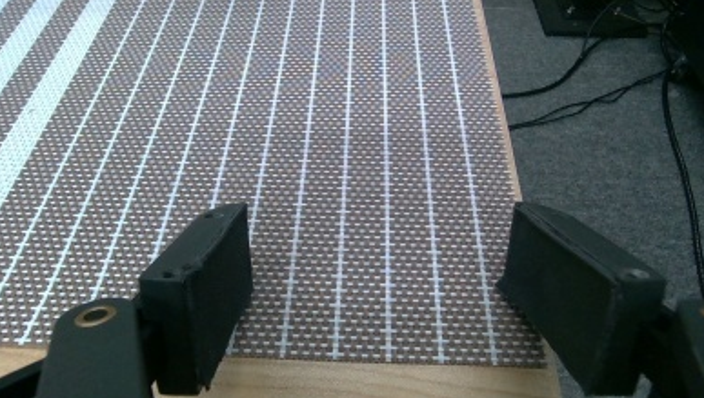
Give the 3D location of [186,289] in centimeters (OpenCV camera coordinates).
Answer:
(-2.6, 1.4, 6.1)

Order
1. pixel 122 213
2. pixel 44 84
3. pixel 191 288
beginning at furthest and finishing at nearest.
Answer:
pixel 44 84 > pixel 122 213 > pixel 191 288

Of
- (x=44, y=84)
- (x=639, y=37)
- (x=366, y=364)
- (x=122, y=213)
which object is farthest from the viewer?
(x=639, y=37)

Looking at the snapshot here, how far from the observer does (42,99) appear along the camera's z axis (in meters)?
0.139

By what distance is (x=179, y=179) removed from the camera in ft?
0.398

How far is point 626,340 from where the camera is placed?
6.2 cm

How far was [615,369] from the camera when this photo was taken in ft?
0.209

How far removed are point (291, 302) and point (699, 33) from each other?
4.656ft

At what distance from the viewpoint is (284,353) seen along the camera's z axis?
0.095 metres

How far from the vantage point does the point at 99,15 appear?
0.163 meters

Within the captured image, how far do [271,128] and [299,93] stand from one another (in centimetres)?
1.8

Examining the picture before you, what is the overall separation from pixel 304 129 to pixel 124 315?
3.33 inches

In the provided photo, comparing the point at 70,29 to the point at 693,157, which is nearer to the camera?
the point at 70,29

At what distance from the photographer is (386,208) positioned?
0.383 feet

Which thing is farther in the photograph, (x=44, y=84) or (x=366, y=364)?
(x=44, y=84)

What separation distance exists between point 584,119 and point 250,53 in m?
1.087

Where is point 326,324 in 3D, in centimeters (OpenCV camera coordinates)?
(-0.6, 3.2, 9.9)

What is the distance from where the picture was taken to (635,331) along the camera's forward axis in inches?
2.44

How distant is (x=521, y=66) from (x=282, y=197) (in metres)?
1.175

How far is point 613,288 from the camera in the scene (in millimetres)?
61

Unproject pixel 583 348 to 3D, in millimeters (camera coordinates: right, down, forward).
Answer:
(39, 25, 67)

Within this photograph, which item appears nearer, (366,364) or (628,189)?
(366,364)

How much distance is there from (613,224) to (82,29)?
989 mm
